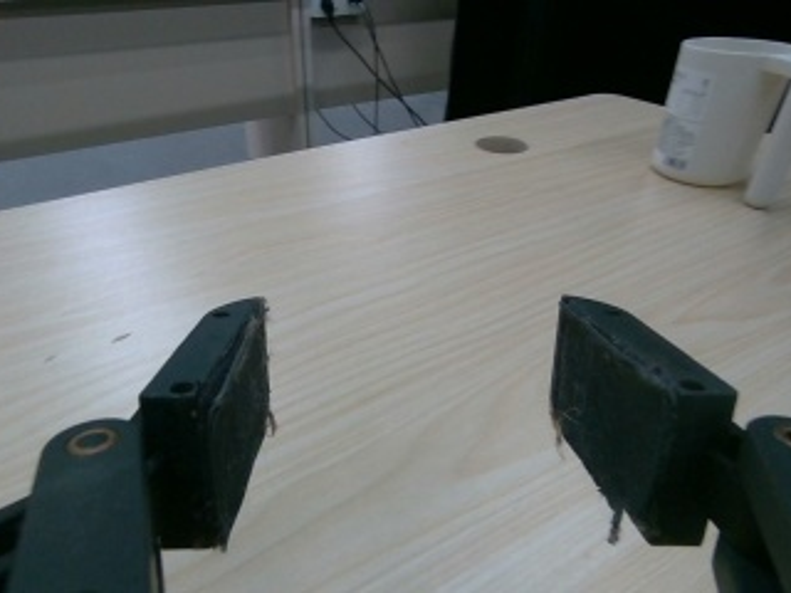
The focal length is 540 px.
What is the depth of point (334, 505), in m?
0.182
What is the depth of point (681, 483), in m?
0.070
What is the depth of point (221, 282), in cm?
29.5
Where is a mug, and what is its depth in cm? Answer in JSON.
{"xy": [735, 72], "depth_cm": 36.3}
